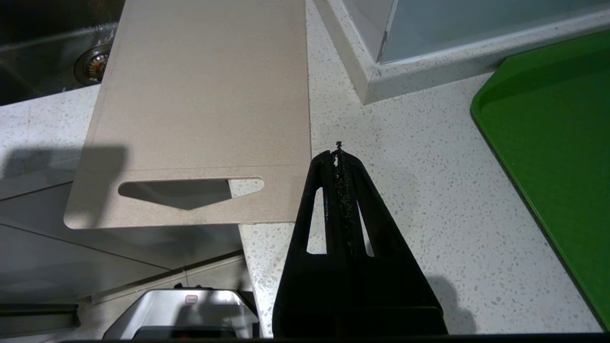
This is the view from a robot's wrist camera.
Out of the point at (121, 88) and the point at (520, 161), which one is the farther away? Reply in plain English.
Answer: That would be the point at (121, 88).
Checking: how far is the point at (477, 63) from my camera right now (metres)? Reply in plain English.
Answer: It's 0.344m away.
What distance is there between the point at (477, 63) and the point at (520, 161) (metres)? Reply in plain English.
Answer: 0.120m or so.
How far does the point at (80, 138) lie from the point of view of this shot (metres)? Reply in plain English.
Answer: It's about 0.349m away.
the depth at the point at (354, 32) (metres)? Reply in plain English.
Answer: Depth: 0.344m.
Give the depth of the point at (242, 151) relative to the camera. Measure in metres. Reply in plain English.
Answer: Roughly 0.332m from the viewpoint.
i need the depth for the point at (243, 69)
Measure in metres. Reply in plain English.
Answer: 0.379m, roughly.
